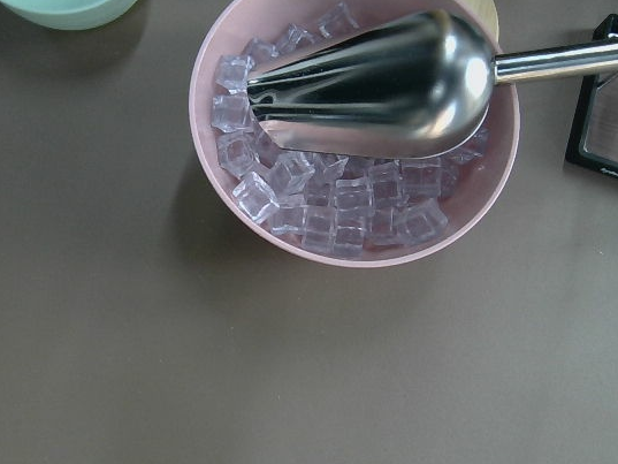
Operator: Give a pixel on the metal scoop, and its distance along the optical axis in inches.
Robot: (382, 85), 12.3in
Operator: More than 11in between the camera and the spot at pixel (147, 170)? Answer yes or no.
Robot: Yes.
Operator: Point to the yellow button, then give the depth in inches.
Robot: Not found.
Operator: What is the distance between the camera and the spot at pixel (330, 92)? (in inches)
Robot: 12.7
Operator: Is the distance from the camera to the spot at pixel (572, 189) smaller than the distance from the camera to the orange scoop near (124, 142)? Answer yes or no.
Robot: Not in this picture.
